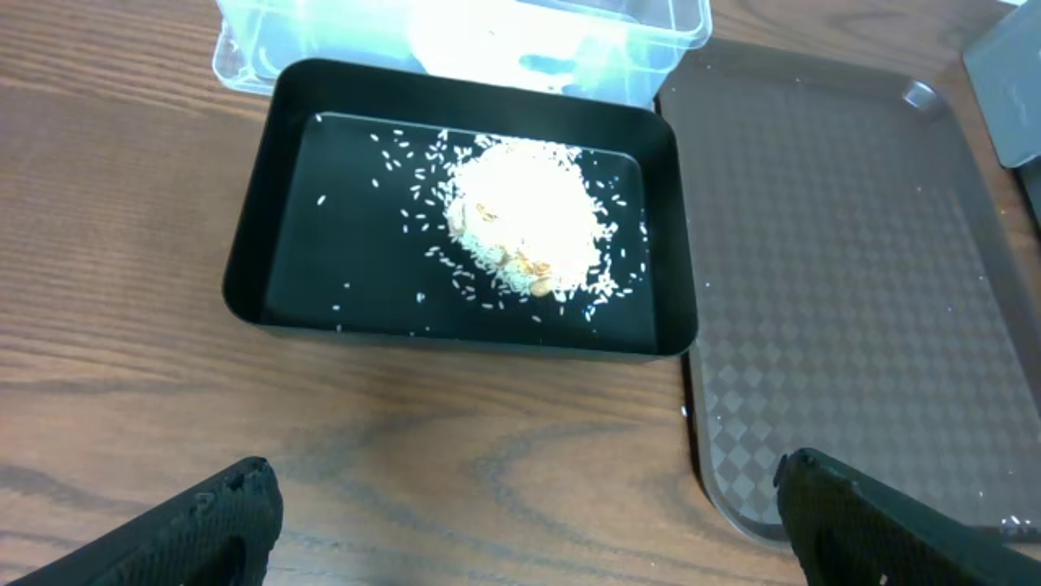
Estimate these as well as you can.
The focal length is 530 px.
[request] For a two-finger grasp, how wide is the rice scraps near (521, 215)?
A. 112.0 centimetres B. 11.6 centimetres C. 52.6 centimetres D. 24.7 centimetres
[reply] B
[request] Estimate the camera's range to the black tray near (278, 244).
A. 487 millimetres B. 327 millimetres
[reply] B
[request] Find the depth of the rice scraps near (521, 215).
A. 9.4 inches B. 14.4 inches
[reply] B
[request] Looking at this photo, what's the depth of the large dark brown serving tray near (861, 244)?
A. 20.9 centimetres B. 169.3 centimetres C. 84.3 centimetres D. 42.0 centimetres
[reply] D
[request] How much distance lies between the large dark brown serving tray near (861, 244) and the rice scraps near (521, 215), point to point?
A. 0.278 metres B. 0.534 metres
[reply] A
